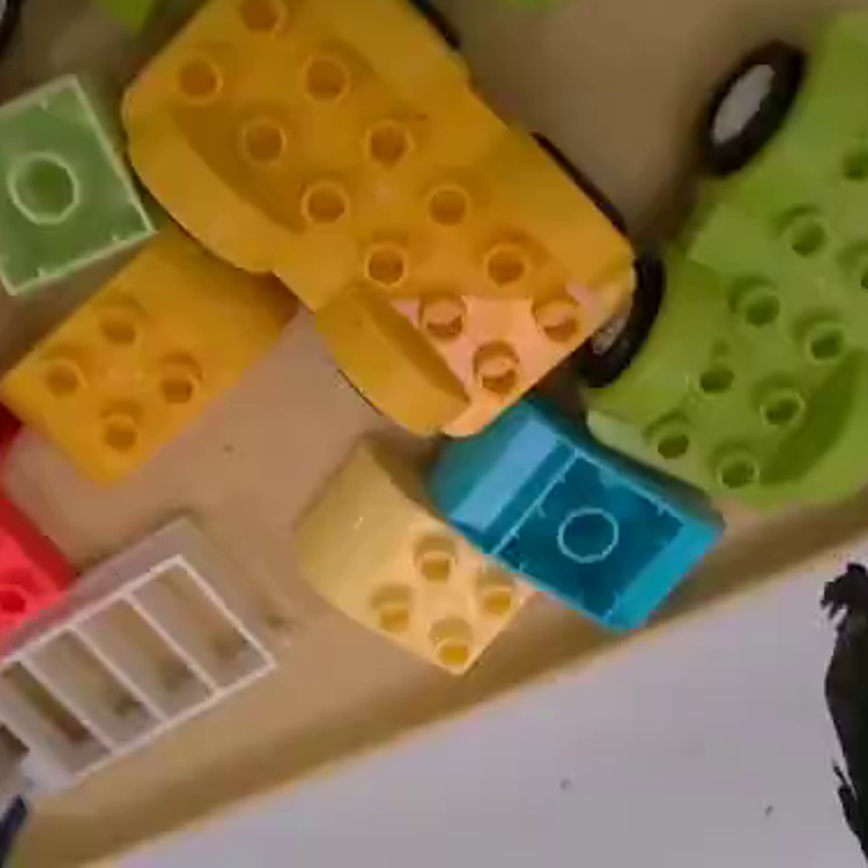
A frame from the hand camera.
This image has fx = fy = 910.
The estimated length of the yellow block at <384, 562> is 5.1 cm.
